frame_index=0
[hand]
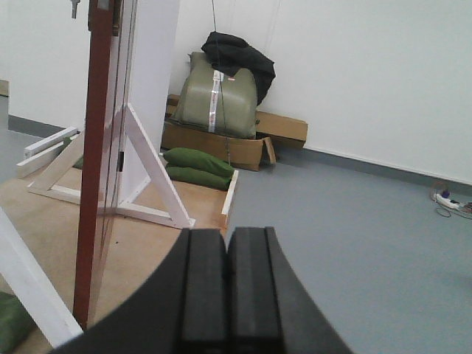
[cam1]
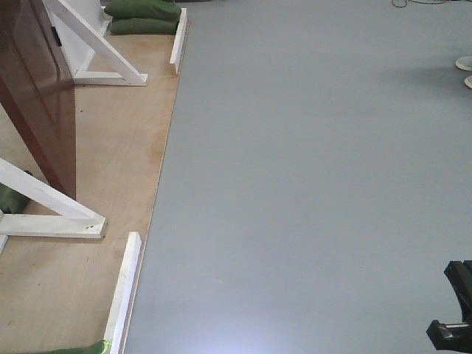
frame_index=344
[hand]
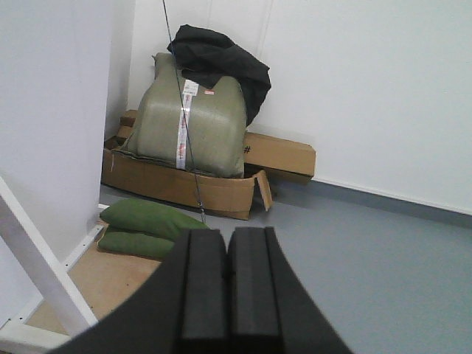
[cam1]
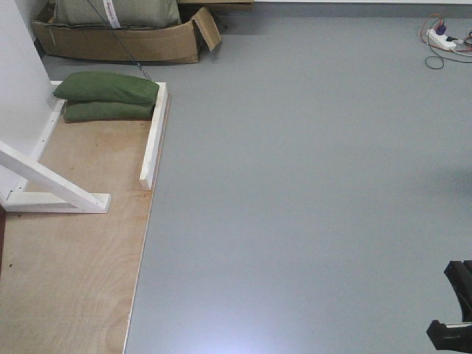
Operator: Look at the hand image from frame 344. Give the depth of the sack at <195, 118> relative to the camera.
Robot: The depth is 1.86 meters.
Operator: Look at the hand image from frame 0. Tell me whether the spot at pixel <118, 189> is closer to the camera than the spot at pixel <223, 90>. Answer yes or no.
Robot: yes
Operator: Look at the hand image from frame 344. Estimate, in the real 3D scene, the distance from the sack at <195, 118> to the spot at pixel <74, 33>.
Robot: Approximately 0.83 meters.
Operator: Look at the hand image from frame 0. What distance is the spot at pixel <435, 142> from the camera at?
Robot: Its depth is about 3.16 meters.
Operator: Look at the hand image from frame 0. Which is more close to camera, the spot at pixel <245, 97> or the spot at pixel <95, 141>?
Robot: The spot at pixel <95, 141> is the nearer one.
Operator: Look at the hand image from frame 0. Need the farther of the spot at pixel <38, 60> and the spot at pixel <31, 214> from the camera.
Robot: It's the spot at pixel <38, 60>.
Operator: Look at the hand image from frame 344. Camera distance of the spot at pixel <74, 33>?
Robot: I'd estimate 1.11 meters.
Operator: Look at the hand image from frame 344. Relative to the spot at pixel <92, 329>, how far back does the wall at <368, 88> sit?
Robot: It's 2.16 meters farther away.
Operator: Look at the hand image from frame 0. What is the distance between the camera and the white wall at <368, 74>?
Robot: 3.04 meters.
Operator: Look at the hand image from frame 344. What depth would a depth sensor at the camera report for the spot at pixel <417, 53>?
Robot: Estimated at 2.14 meters.
